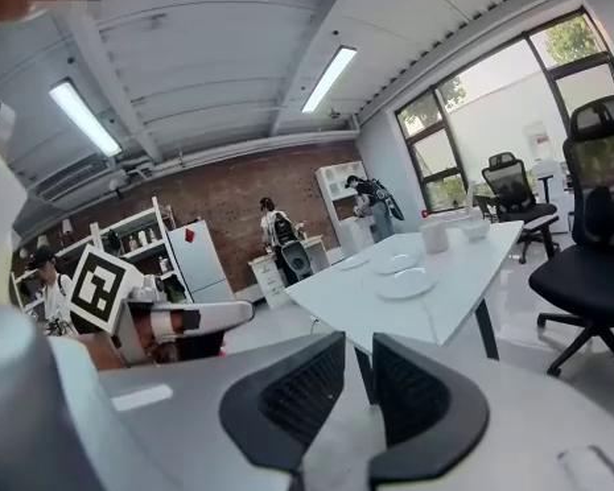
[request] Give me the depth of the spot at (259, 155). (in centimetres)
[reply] 349.3 centimetres
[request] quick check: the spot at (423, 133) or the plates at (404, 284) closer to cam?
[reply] The plates at (404, 284)
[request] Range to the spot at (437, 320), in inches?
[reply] 10.9 inches
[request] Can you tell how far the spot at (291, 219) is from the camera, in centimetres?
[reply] 363.4 centimetres
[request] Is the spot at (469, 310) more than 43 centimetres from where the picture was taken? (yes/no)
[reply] No
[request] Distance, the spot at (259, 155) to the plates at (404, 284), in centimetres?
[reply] 368.2 centimetres
